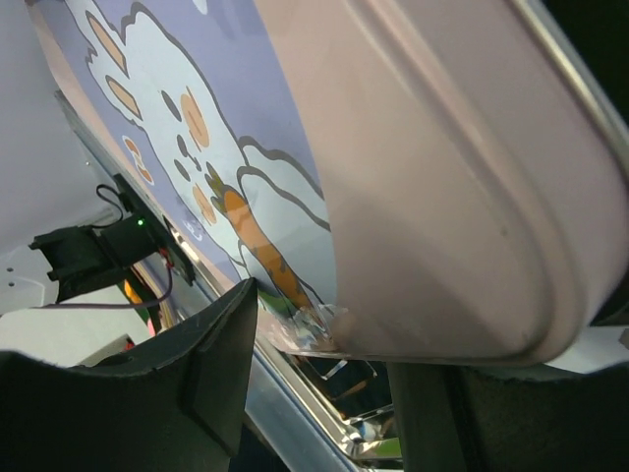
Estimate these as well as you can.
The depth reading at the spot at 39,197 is 0.718 m.
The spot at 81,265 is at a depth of 0.471 m.
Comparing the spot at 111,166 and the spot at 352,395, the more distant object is the spot at 111,166.
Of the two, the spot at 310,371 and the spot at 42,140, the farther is the spot at 42,140.
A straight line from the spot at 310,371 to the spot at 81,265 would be 0.319 m long.
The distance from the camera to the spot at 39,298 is 0.451 m.
